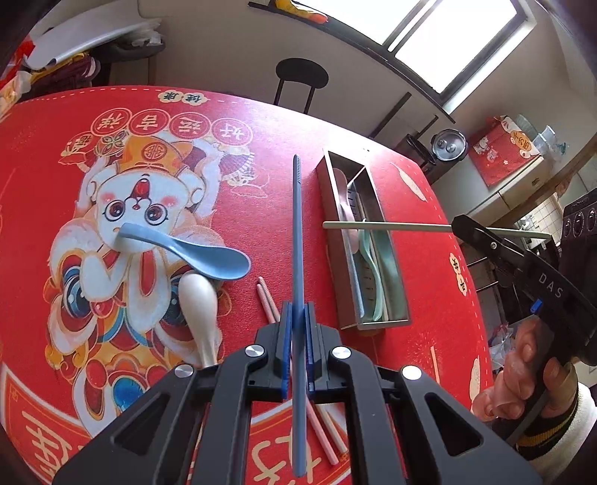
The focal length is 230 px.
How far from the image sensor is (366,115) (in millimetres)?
1232

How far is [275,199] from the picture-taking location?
30.8 centimetres

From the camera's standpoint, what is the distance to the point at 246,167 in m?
0.313

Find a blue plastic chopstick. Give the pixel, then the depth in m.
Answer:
(297, 231), 0.141 m

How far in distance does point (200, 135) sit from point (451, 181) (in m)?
1.940

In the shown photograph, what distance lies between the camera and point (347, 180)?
0.407 meters

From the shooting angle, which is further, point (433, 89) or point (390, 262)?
point (433, 89)

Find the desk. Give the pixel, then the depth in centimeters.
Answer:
[429, 209], 53.8 centimeters

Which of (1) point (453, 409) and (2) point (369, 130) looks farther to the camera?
(2) point (369, 130)

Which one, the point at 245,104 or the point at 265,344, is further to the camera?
the point at 245,104

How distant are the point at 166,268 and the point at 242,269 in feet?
0.257

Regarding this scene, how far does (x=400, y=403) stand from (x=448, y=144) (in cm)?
171.0

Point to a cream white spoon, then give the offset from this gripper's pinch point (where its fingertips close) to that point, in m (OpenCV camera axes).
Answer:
[202, 310], offset (-0.084, 0.020, 0.056)

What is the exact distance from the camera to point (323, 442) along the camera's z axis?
0.178m

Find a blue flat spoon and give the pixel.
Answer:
(209, 254)

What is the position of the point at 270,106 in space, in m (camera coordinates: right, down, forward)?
(-0.057, -0.310, 0.431)

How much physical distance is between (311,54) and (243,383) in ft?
4.167

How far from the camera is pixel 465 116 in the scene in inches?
47.43

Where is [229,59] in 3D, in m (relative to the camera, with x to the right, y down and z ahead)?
(-0.320, -0.901, 0.788)

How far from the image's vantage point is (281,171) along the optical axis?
0.341 meters

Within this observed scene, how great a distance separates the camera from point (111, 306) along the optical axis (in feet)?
0.524
